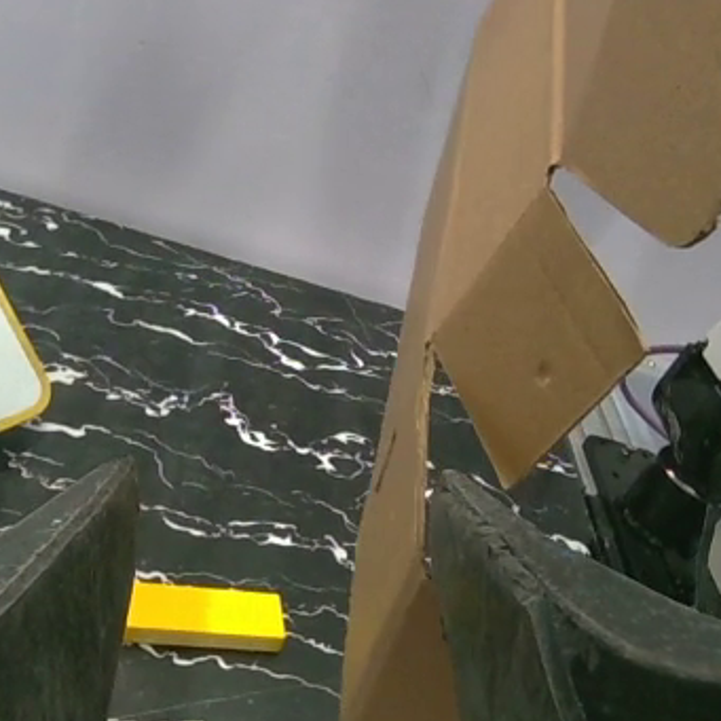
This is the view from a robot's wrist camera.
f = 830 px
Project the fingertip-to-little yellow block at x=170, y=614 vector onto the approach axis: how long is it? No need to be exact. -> 10 centimeters.
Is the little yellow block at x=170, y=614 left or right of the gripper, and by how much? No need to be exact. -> 6 centimeters to the left.
